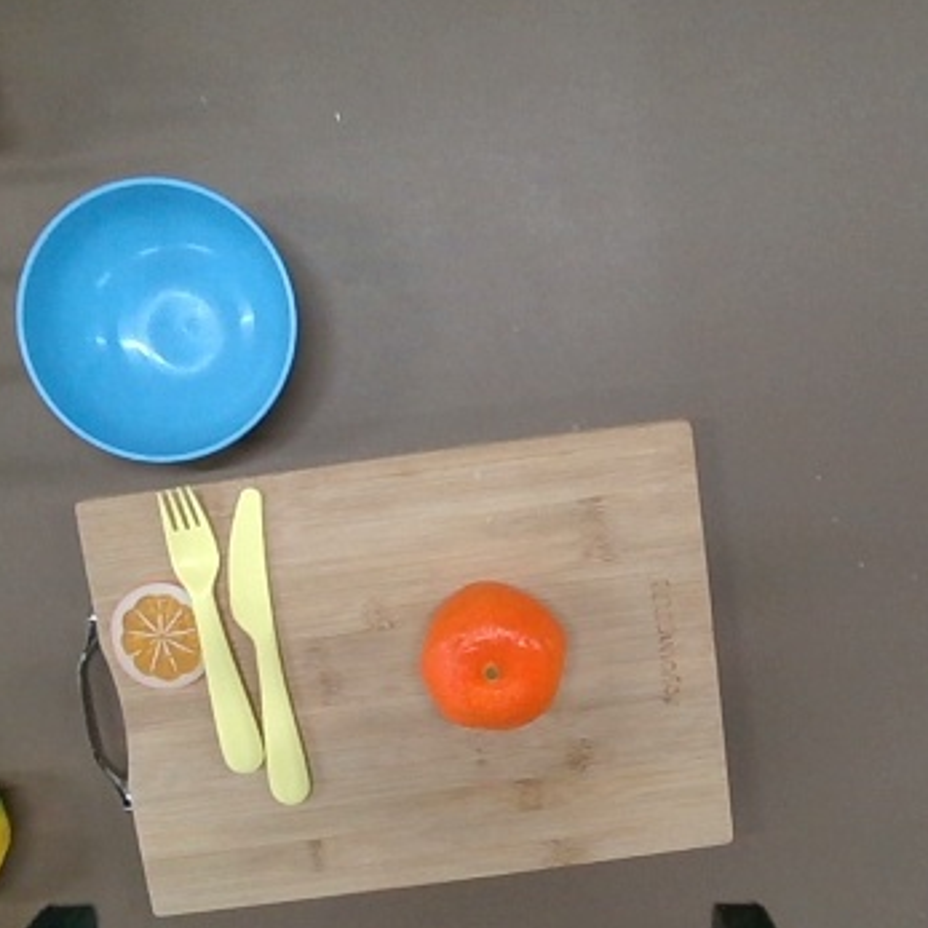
Question: Toward the yellow plastic fork at pixel column 193, row 557: must the orange at pixel column 493, row 643 shift left or right in the frame?
Answer: left

Question: Is the orange at pixel column 493, row 643 too broad to fit between fingers with a 100 mm opening? Write 1 for yes and 0 for no.
Answer: 0

